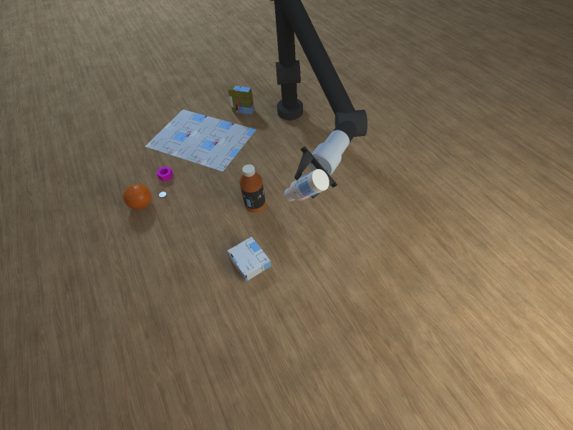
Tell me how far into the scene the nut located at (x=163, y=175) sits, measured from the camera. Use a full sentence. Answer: By my estimate, the nut located at (x=163, y=175) is 104.4cm from the camera.
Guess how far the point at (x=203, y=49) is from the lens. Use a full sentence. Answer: Relative to the camera, the point at (x=203, y=49) sits at a depth of 152.7cm.
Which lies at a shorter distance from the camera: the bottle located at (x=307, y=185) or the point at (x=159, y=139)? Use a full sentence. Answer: Between the bottle located at (x=307, y=185) and the point at (x=159, y=139), the one closer to the camera is the bottle located at (x=307, y=185).
